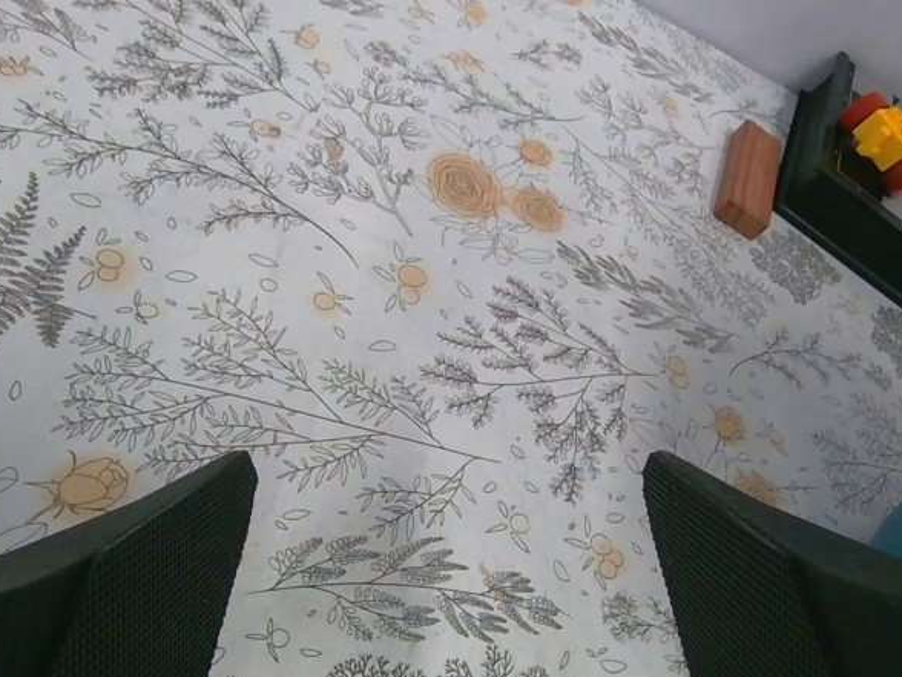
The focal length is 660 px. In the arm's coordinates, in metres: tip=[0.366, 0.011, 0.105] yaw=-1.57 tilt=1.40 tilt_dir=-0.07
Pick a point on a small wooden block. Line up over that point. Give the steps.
Small wooden block: pixel (743, 200)
Going straight down, the gripper lands at: (349, 553)
Offset right in the image ≈ 0.210 m
Offset up in the image ≈ 0.221 m
Image right, in the arm's axes = (cos(yaw), sin(yaw)) = (cos(-1.57), sin(-1.57)) = (0.001, -1.000)
Image up, in the arm's axes = (-sin(yaw), cos(yaw)) = (1.000, 0.001)
Move = offset right * image right + offset up * image up = 0.210 * (0.001, -1.000) + 0.221 * (1.000, 0.001) = (0.221, -0.210) m
New position = tip + move = (0.366, 0.011) + (0.221, -0.210) = (0.587, -0.199) m
Length of the move = sqrt(0.221^2 + (-0.210)^2) = 0.305 m
Lined up already (within 0.02 m)? 0.305 >= 0.02, so no
